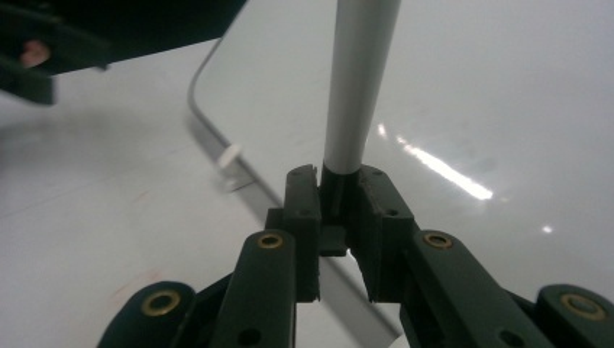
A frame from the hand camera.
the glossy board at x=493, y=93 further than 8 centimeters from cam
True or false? True
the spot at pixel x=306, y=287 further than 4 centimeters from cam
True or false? True
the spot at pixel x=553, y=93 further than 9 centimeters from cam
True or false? True
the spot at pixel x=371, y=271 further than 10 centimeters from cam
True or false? False
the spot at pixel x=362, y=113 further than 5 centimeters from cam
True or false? True
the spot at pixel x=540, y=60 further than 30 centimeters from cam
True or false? False
